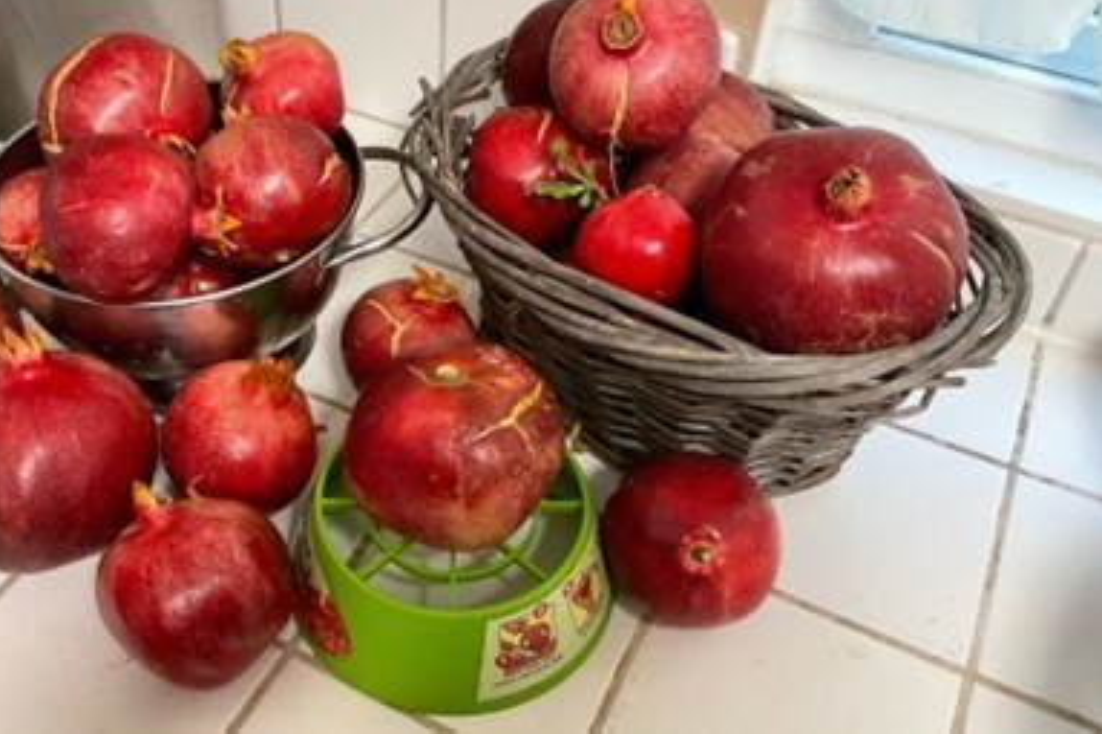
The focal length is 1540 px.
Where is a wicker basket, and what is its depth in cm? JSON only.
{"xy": [697, 361], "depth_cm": 76.3}
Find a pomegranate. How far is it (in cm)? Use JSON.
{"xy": [832, 243], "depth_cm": 76.8}
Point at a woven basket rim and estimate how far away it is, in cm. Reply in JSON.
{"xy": [680, 329], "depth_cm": 78.2}
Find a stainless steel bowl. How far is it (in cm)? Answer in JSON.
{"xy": [171, 320], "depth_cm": 87.3}
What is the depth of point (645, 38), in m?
0.837
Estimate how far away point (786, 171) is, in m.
0.790
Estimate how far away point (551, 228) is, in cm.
88.7
